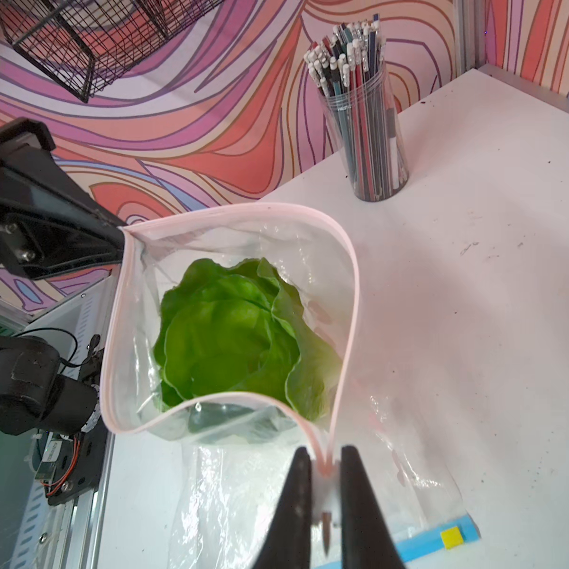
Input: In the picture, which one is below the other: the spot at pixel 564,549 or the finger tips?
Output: The spot at pixel 564,549 appears below the finger tips in the picture.
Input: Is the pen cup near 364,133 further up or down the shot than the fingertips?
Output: In the shot, the pen cup near 364,133 appears further up.
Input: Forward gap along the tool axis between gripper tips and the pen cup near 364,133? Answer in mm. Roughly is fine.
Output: 366mm more.
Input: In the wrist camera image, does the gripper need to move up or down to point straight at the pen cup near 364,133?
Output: It has to go up to point at the pen cup near 364,133.
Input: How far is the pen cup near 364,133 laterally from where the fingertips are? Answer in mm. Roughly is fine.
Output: Best guess: 48mm to the right.
